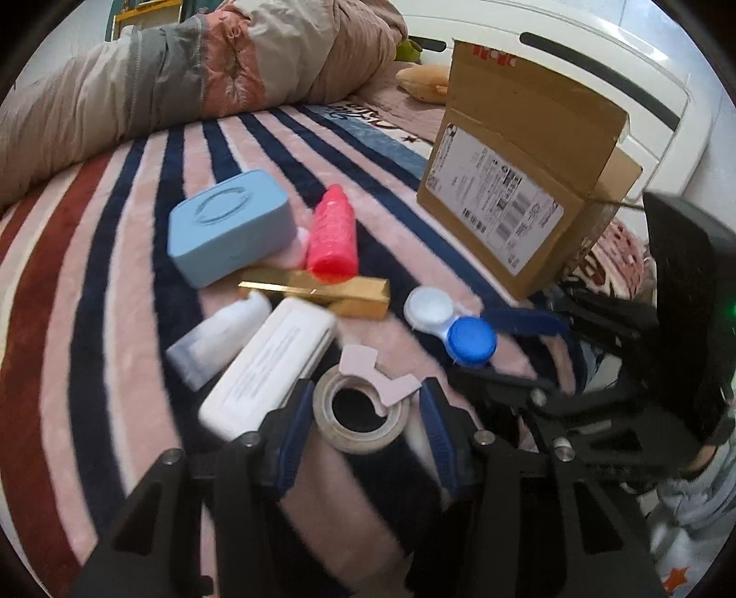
- spatial distance the open cardboard box at (525, 183) to the gold box at (321, 292) (inches): 6.4
- spatial distance the light blue box at (229, 227) to the small white bottle at (215, 338) (inches): 2.4
- spatial distance the tape roll at (361, 414) to the white case at (272, 363) (inches): 1.9
- spatial distance point (452, 390) to the red bottle at (333, 237) (inches): 4.5
